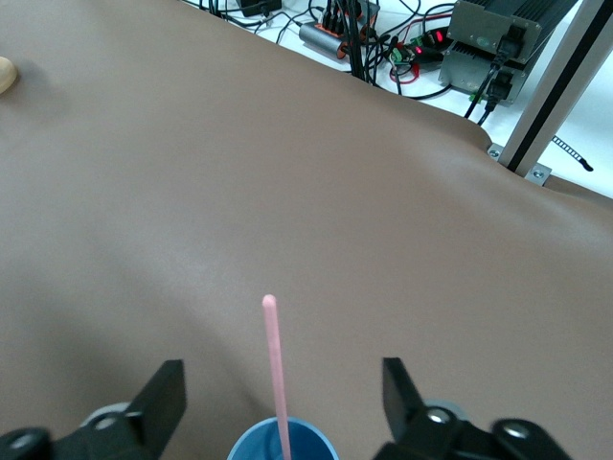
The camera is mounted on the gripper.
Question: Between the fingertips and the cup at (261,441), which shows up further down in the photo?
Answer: The cup at (261,441) is further down in the photo.

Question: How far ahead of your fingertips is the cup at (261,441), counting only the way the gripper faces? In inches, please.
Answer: In the pointing direction, the distance still to close between the jaws and the cup at (261,441) is 3.1 in.

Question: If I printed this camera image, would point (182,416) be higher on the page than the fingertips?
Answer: No.

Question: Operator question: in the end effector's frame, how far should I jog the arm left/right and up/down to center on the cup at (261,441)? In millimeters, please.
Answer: In gripper coordinates, pointing the fingers straight at the cup at (261,441) calls for a shift of 21 mm left and 95 mm down.

